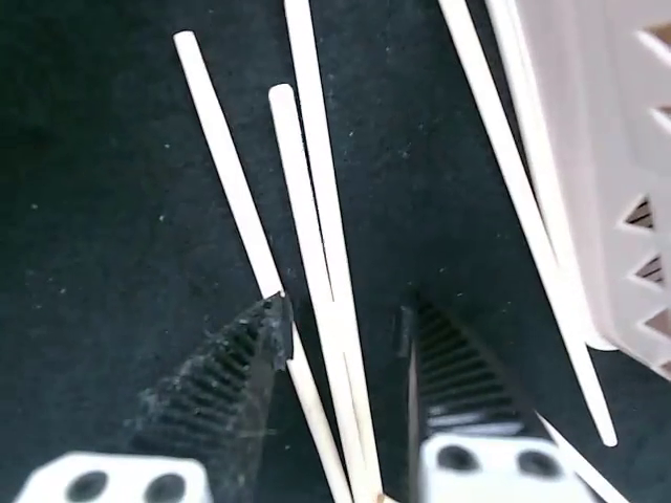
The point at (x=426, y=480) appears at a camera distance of 2.9 inches.
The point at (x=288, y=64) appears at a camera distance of 4.7 inches.
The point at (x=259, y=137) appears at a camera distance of 4.8 inches.
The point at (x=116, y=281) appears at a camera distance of 4.9 inches.
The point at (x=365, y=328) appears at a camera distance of 5.6 inches.
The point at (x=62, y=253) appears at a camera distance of 4.7 inches.
